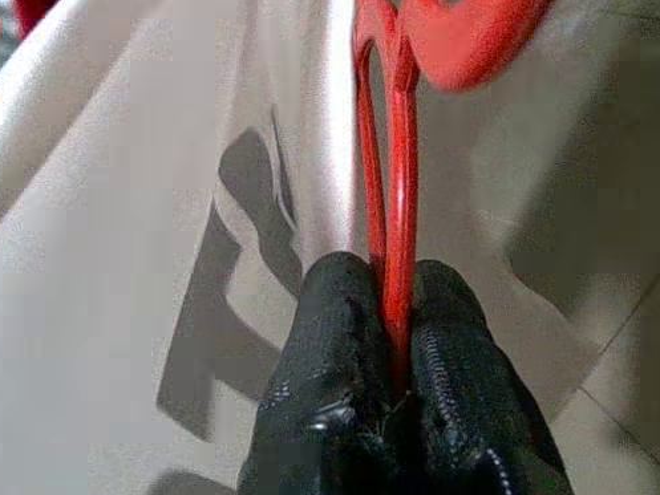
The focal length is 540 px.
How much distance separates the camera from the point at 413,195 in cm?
6.8

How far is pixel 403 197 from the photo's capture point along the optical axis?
6.8cm

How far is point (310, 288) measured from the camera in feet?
0.244

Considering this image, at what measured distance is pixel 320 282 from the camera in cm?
7.4

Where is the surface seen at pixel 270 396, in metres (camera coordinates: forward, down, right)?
(0.063, 0.017, -0.007)

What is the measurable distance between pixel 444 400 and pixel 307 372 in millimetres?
16

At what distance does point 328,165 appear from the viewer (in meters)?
0.112

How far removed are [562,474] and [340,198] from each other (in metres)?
0.068

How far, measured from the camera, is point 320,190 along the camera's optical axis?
11.3cm

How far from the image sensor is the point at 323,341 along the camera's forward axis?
0.065 m

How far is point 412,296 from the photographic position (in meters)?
0.075

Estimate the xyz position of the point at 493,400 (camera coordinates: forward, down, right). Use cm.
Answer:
(6.1, 1.8, 1.9)
